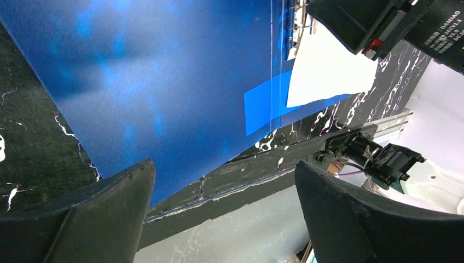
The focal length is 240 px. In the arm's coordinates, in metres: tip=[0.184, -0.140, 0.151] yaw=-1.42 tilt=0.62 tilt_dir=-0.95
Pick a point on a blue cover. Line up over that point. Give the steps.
Blue cover: at (163, 72)
Spot straight below the gripper: (154, 87)
Offset right in the picture: about 0.012 m
Offset up in the picture: about 0.013 m
Picture right, in the arm's axes = (cos(yaw), sin(yaw)) = (cos(-1.42), sin(-1.42)) = (0.150, -0.989)
Picture up, in the arm's axes = (-sin(yaw), cos(yaw)) = (0.989, 0.150)
Move = offset right * picture right + offset up * picture up = 0.012 * (0.150, -0.989) + 0.013 * (0.989, 0.150) = (0.015, -0.010) m
Goal = tip + move = (0.184, -0.140) + (0.015, -0.010) = (0.199, -0.150) m
Length of the move = sqrt(0.015^2 + (-0.010)^2) = 0.018 m
Already lined up (within 0.02 m)? 0.018 < 0.02, so yes
